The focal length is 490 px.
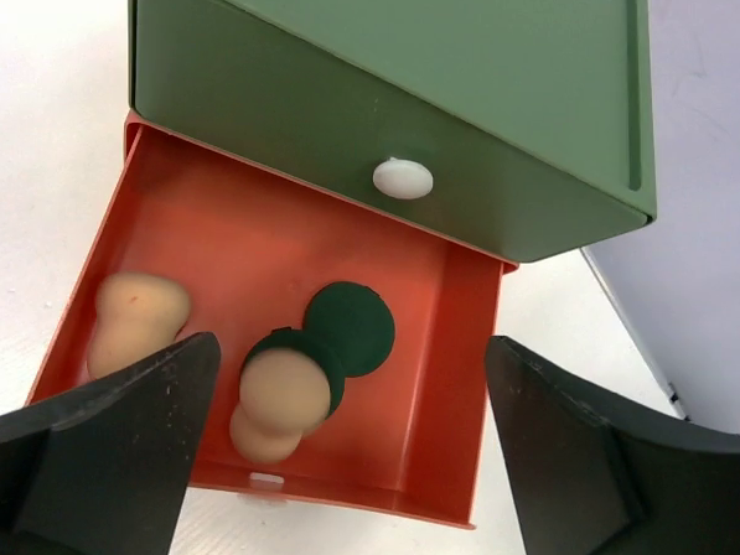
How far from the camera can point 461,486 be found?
23.1 cm

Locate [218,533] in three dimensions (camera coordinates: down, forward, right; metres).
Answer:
(0.150, 0.277, -0.089)

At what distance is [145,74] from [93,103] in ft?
0.641

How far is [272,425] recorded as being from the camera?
0.668 feet

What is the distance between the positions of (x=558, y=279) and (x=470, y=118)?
0.354 meters

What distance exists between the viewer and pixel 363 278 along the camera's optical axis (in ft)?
0.905

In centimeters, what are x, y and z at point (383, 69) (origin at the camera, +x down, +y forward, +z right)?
(-5.7, 13.3, 0.4)

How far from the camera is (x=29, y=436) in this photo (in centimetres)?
6.9

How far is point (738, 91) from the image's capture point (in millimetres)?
391

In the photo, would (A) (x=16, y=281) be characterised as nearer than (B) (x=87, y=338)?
No

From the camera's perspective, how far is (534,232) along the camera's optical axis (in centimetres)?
19.8

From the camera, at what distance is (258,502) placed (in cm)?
29.2

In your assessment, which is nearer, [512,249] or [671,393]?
[512,249]

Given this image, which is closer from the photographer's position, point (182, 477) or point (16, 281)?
point (182, 477)

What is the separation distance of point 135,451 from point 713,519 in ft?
0.322

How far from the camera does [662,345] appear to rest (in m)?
0.545

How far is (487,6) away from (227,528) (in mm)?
293
